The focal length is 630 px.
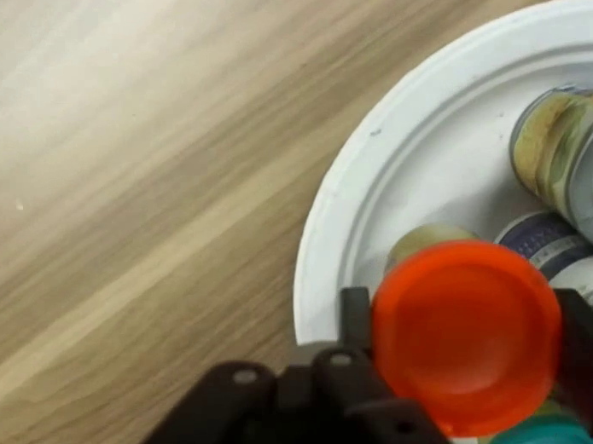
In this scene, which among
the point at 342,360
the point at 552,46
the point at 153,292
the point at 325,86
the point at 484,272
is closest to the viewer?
the point at 342,360

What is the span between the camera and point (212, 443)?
99 millimetres

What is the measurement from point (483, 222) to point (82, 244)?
0.159 m

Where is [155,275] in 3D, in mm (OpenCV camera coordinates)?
(-56, 22, 257)

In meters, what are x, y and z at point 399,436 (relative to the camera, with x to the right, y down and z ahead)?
(0.015, 0.032, 0.092)

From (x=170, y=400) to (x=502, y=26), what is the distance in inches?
7.84

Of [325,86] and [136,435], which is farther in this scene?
[136,435]

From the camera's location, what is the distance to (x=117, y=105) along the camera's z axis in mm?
239

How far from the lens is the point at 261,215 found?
0.248m

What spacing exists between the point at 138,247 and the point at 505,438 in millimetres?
157

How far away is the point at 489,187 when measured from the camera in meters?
0.238

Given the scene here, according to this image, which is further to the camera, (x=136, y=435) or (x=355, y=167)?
(x=136, y=435)

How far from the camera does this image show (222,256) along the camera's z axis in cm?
25.4

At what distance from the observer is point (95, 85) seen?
23.8 centimetres

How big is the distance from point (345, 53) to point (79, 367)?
0.169 meters

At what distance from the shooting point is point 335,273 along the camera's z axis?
23.1 centimetres

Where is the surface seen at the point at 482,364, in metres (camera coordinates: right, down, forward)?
(0.048, 0.037, 0.157)

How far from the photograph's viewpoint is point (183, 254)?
0.254 meters

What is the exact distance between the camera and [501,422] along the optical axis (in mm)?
154

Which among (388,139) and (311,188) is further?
(311,188)

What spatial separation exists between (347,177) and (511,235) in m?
0.068

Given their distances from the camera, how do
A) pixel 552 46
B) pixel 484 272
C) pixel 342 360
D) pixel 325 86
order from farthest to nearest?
pixel 325 86 > pixel 552 46 > pixel 484 272 > pixel 342 360

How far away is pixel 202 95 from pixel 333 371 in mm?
146
